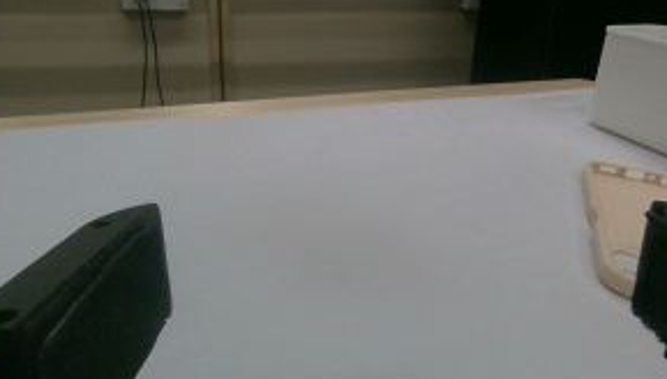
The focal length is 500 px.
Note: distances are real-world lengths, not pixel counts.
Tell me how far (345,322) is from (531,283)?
10.7cm

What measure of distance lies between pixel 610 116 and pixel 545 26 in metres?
1.078

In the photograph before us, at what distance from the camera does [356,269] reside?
0.878 ft

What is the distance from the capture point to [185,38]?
1.444m

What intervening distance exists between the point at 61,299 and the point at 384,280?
0.682 feet

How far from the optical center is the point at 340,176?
1.179 feet

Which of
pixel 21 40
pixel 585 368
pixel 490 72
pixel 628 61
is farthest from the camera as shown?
pixel 490 72

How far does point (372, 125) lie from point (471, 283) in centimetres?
21.9

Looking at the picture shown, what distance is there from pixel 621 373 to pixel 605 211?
0.513 ft

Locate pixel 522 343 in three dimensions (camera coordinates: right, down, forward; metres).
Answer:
(0.087, 0.070, 0.226)

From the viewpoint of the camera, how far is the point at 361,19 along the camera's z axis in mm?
1667

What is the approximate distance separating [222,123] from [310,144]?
81 millimetres

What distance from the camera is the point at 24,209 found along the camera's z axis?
0.298 meters

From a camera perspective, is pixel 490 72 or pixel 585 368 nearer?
pixel 585 368

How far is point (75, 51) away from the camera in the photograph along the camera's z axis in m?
1.332

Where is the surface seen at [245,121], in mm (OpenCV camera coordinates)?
(-75, -59, 437)

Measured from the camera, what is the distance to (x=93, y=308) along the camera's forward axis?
0.069 m

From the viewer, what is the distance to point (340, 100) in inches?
22.76

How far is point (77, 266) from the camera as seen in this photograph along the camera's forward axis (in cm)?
7.0

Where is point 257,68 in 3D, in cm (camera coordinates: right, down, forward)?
(-23.8, -38.2, 159.0)

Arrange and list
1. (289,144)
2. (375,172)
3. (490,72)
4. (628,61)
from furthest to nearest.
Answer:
(490,72)
(628,61)
(289,144)
(375,172)

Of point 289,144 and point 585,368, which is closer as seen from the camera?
point 585,368

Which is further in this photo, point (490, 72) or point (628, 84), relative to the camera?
point (490, 72)
